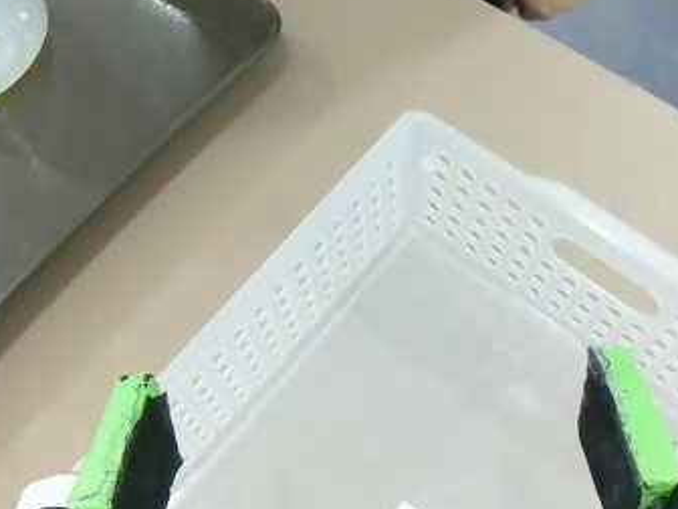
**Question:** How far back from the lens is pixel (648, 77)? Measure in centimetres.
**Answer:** Pixel (648, 77) sits about 143.3 cm away.

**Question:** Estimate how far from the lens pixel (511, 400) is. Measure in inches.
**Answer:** Roughly 12.7 in from the viewpoint.

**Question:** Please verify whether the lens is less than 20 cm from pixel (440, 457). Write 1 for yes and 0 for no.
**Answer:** 0

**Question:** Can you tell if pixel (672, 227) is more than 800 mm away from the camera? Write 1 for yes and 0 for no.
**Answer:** 0

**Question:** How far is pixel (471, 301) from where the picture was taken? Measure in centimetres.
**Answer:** About 34.6 cm.

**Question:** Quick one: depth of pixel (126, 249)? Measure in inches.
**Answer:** It's roughly 14.3 in from the lens.

